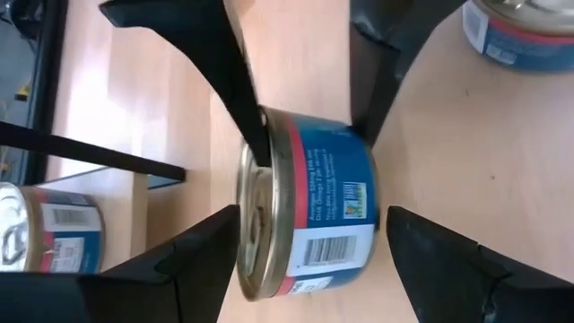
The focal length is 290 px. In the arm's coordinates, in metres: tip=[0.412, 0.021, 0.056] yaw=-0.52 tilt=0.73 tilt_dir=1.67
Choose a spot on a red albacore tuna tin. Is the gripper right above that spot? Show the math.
Red albacore tuna tin: pixel (518, 30)
Spot straight below the gripper: (316, 214)
Gap right in the picture ≈ 0.077 m
Gap up in the picture ≈ 0.071 m
Picture right, in the arm's axes = (cos(yaw), sin(yaw)) = (cos(-0.52), sin(-0.52)) = (0.868, -0.497)
Picture up, in the arm's axes = (-sin(yaw), cos(yaw)) = (0.497, 0.868)
Move = gap right · picture right + gap up · picture up = 0.077 · (0.868, -0.497) + 0.071 · (0.497, 0.868) = (0.102, 0.023) m
Goal = tip + move = (0.412, 0.021) + (0.102, 0.023) = (0.514, 0.044) m
Length of the move = √(0.102² + 0.023²) = 0.105 m
Lined up (within 0.02 m)? 0.105 ≥ 0.02, so no
